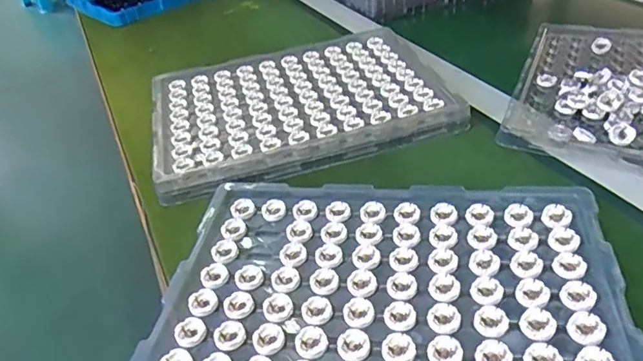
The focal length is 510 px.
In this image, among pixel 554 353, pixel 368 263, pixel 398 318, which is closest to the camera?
pixel 554 353

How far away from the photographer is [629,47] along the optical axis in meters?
0.70

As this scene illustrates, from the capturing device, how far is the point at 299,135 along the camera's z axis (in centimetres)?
55.9

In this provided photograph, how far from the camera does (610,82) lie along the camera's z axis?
24.11 inches

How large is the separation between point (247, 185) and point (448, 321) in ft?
0.79

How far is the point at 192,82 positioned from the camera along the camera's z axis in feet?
2.25

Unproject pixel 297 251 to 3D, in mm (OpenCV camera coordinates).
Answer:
(-21, 62, 442)

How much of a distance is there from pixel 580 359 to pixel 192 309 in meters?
0.28

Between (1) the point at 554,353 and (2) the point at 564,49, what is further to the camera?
(2) the point at 564,49

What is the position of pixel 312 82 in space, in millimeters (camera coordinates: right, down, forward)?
(-12, -124, 649)

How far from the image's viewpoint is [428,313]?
377 millimetres

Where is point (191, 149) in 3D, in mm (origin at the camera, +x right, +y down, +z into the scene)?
(-143, -34, 565)

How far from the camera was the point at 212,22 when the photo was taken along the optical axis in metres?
0.96

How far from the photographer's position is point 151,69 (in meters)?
0.84

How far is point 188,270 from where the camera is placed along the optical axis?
0.43 m

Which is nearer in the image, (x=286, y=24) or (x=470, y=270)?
(x=470, y=270)

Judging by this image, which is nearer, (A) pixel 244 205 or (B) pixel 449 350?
(B) pixel 449 350

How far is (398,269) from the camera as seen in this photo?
1.353 ft

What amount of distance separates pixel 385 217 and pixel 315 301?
10.9cm

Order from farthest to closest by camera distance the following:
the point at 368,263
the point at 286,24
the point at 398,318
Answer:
the point at 286,24
the point at 368,263
the point at 398,318

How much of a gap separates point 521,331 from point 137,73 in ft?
2.24

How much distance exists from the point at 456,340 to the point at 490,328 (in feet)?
0.09

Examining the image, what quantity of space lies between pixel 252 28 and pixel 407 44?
0.39 meters
